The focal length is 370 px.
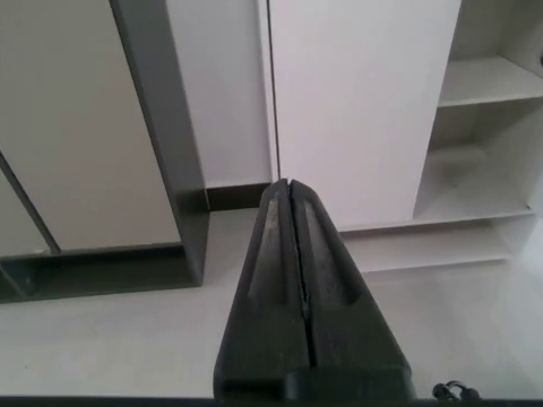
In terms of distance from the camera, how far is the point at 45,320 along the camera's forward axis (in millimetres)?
542

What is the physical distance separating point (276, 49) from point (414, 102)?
0.525ft

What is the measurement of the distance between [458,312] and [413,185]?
203mm

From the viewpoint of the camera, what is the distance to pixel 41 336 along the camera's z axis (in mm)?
522

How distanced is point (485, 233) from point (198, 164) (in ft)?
1.564

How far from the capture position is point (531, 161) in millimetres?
487

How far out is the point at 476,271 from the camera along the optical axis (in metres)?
0.578

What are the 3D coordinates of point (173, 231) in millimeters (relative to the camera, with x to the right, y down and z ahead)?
(-130, 36, 487)

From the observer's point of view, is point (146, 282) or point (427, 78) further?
point (146, 282)

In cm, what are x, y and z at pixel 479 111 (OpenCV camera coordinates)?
(32.6, -14.5, 59.0)

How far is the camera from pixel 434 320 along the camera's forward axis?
0.517 meters

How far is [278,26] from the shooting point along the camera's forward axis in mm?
341

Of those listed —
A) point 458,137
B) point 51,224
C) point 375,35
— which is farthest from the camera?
point 458,137

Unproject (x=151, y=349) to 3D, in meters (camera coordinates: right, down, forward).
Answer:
(-0.165, 0.201, 0.498)

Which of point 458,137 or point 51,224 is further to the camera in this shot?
point 458,137

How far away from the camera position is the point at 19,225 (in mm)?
462

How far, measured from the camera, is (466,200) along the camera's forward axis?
0.532 metres

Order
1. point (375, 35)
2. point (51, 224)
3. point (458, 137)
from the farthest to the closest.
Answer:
1. point (458, 137)
2. point (51, 224)
3. point (375, 35)

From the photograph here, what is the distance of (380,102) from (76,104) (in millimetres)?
316

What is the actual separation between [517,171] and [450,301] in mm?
204

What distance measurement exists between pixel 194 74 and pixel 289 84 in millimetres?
236

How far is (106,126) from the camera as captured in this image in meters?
0.386
